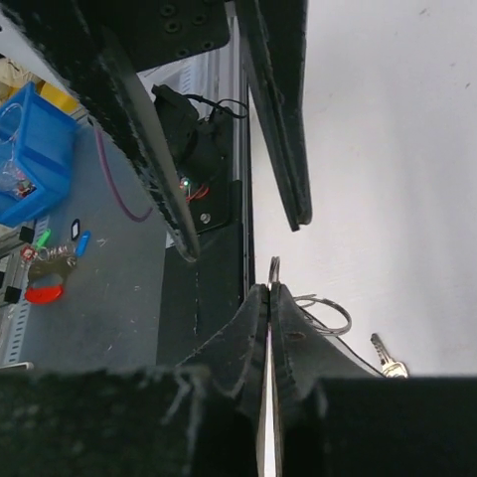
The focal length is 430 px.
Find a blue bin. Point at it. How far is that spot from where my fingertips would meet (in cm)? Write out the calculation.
Where the fingertips would meet: pixel (270, 293), depth ~ 14.9 cm
Blue bin: pixel (29, 121), depth ~ 80.3 cm
Forward = object depth - fingertip depth = 80.3 - 14.9 = 65.4 cm
Right of the fingertips ~ -46.0 cm
Down from the fingertips ~ -24.5 cm
Straight-line distance = sqrt(forward**2 + right**2 + down**2) = sqrt(65.4**2 + (-46.0)**2 + (-24.5)**2) = 83.6 cm
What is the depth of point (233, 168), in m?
0.592
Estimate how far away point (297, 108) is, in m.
0.129
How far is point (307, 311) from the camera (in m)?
0.452
